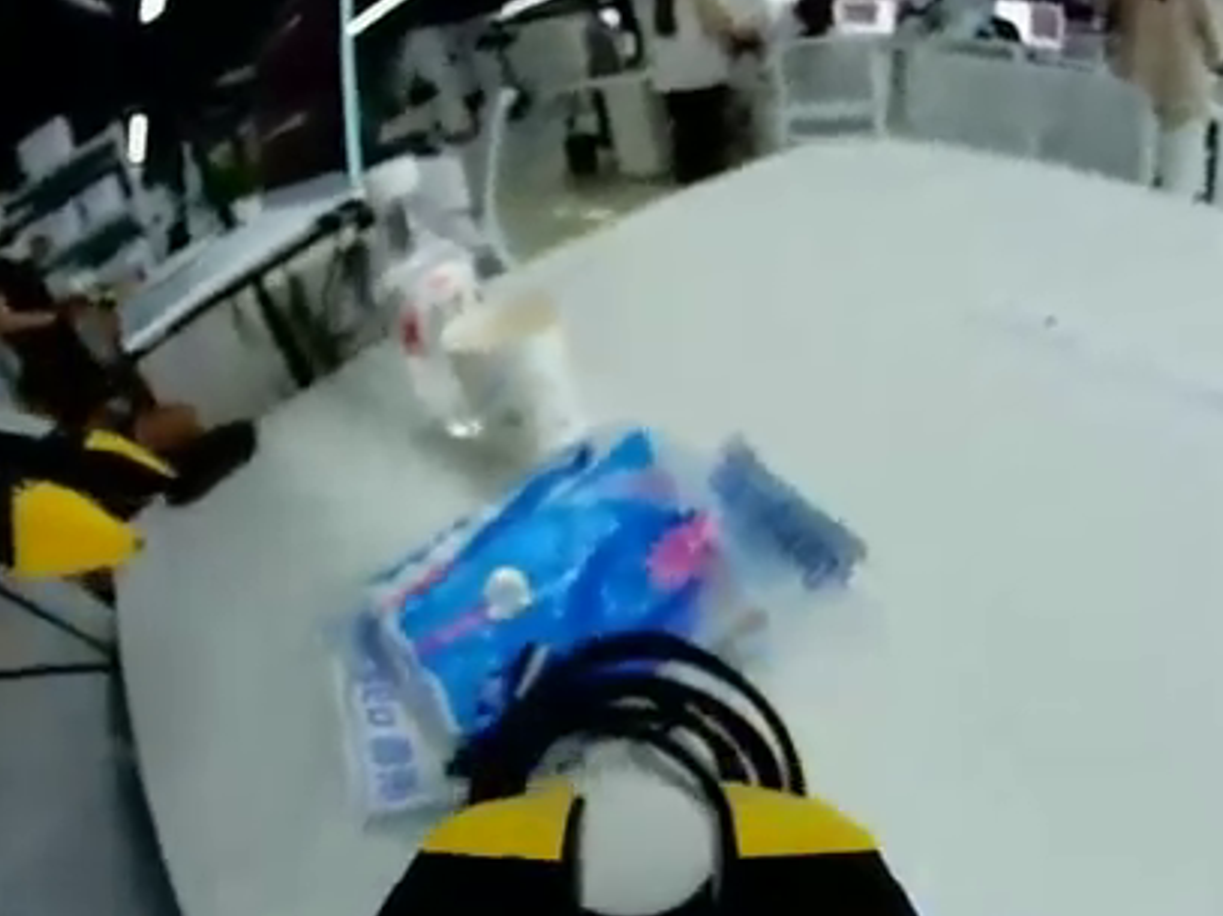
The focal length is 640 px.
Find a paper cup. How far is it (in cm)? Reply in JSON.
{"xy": [509, 349], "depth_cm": 29.8}
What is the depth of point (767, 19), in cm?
264.0
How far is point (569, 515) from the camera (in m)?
0.26
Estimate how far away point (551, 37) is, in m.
3.33
